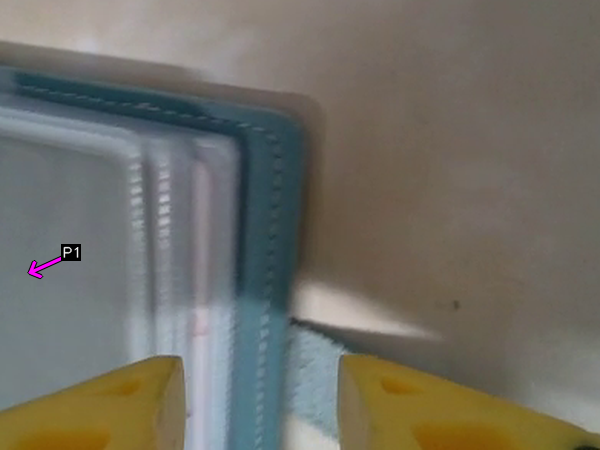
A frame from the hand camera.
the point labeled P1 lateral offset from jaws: 4.3 centimeters to the left
